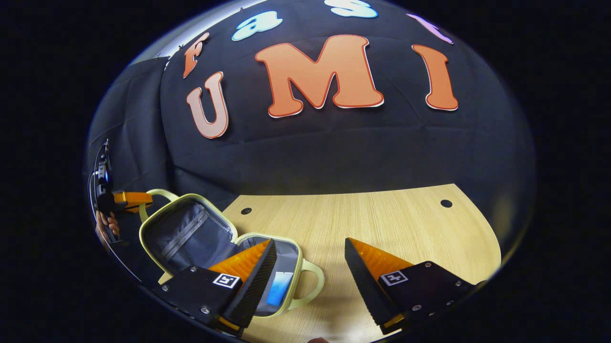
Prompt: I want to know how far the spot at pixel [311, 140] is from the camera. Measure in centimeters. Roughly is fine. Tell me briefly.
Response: The depth of the spot at pixel [311, 140] is 47 cm.

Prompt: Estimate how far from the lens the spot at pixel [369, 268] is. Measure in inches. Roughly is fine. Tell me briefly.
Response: From the viewpoint of this photo, the spot at pixel [369, 268] is 3 in away.

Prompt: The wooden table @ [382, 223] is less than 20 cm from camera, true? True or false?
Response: False

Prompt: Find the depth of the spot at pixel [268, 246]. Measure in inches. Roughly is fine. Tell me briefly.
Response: The camera sees the spot at pixel [268, 246] at a depth of 5 in.

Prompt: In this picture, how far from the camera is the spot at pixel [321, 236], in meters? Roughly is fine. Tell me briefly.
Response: The distance from the camera to the spot at pixel [321, 236] is 0.43 m.

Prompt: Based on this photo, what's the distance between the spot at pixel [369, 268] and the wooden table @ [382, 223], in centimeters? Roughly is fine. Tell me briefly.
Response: The distance from the spot at pixel [369, 268] to the wooden table @ [382, 223] is 40 cm.

